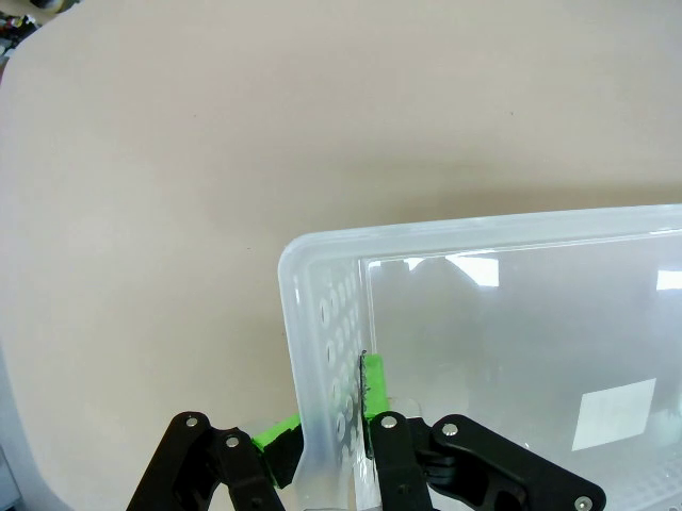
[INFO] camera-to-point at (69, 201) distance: 241 mm
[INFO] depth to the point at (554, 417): 182 mm
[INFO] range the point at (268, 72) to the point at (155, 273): 143 mm
